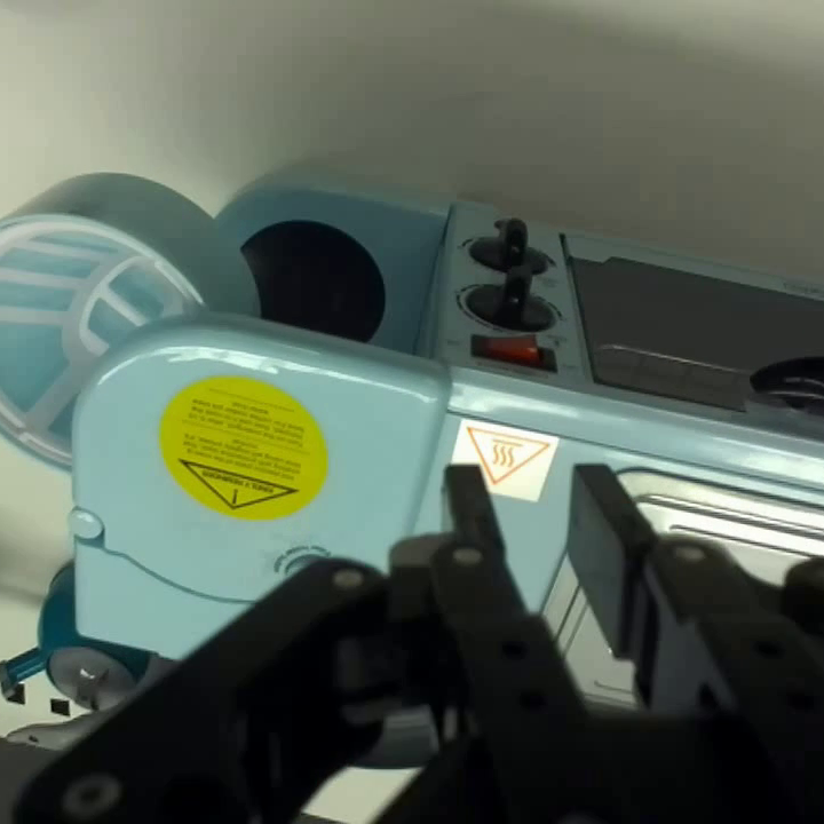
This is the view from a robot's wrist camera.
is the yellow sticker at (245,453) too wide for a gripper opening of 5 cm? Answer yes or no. Yes
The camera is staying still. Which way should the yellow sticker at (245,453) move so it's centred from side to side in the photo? Right
